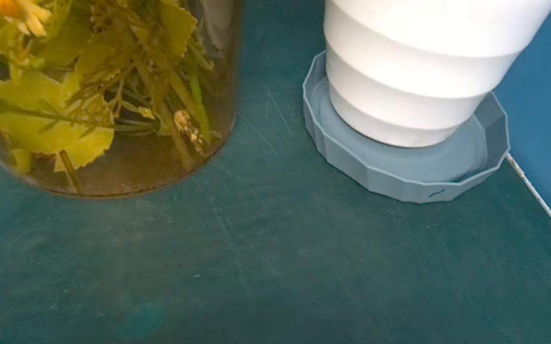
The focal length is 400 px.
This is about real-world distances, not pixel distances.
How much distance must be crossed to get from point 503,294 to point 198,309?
0.547 ft

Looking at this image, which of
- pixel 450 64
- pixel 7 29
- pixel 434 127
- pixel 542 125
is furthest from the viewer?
pixel 542 125

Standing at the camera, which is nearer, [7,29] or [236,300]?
[7,29]

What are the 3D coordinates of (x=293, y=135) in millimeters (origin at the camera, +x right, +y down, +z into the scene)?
(13, -21, 283)

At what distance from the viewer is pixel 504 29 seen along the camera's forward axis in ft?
0.653

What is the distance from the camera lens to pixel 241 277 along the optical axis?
0.201 meters

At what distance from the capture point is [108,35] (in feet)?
0.577

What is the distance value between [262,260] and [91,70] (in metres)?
0.113

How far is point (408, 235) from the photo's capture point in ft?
0.769

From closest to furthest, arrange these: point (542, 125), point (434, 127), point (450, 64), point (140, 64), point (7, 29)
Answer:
point (7, 29) → point (140, 64) → point (450, 64) → point (434, 127) → point (542, 125)

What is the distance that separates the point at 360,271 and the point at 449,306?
50mm

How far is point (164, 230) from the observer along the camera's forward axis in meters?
0.216

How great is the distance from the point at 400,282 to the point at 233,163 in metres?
0.120

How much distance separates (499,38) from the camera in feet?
0.662

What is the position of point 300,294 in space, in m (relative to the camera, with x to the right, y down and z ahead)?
(0.013, 0.059, 0.198)

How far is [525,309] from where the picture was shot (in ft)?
0.681

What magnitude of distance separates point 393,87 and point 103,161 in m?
0.159

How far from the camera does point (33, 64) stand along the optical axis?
0.174m

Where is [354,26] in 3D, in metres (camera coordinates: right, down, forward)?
(0.043, -0.070, 0.226)

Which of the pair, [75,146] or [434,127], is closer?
[75,146]

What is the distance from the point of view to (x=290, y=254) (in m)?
0.215

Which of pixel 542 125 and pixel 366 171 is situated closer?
pixel 366 171

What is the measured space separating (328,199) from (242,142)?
0.069 meters
